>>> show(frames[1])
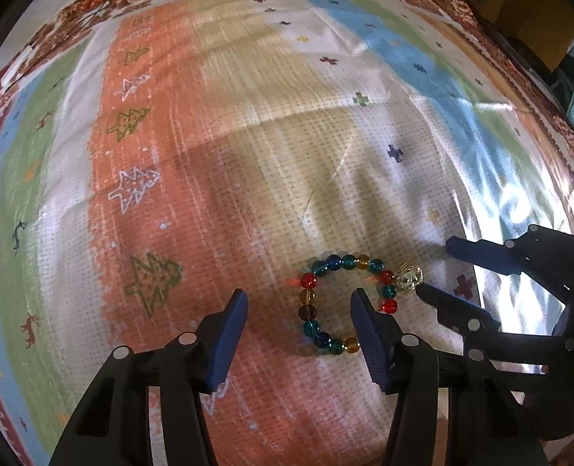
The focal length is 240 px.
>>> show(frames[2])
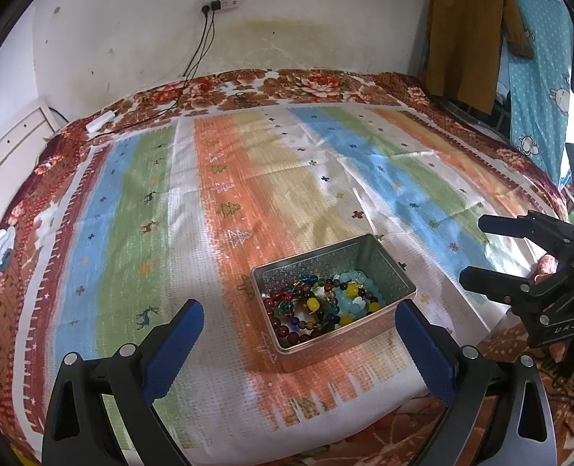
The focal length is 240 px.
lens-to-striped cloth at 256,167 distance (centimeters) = 47.0
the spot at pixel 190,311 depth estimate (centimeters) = 9.7
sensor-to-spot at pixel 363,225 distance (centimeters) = 35.3
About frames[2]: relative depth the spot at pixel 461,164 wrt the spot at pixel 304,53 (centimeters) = -35.5
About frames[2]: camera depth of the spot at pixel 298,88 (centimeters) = 87.8
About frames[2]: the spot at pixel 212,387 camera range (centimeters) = 19.1
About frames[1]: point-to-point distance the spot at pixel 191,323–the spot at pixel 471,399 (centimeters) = 13.3
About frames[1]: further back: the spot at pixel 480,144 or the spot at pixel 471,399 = spot at pixel 480,144
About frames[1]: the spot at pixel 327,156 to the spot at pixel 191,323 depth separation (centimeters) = 3.6
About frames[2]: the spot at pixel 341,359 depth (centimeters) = 21.6
